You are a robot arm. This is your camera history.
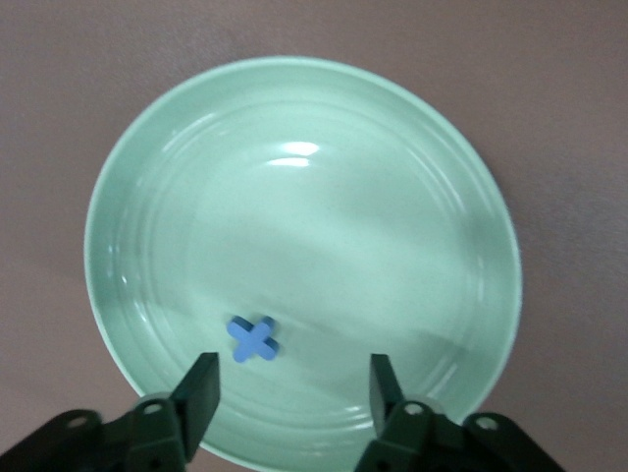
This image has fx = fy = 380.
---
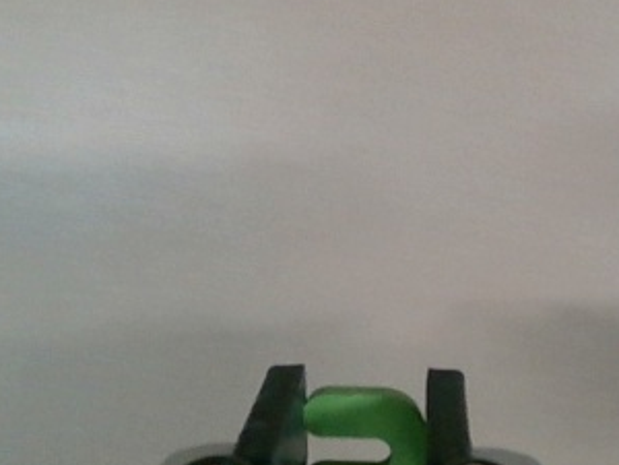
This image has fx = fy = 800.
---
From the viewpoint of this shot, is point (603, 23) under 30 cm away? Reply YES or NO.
YES
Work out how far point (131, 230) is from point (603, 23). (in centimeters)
15.8 cm
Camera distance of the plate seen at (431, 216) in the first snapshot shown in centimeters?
17.0 cm
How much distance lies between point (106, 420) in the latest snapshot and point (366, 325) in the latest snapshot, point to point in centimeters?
8.9 cm
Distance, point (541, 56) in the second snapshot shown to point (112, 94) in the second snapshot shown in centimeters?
13.3 cm
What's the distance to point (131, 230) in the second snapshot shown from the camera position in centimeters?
26.0 cm
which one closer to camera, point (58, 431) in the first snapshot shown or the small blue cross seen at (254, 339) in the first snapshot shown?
point (58, 431) in the first snapshot shown
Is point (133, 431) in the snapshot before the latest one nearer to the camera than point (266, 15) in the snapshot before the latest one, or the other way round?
point (133, 431) in the snapshot before the latest one
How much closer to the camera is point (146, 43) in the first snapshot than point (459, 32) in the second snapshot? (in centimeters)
5.1 cm
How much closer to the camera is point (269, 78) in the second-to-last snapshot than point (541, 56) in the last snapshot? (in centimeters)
7.0 cm
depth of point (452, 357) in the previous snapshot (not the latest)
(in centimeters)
17.9 cm
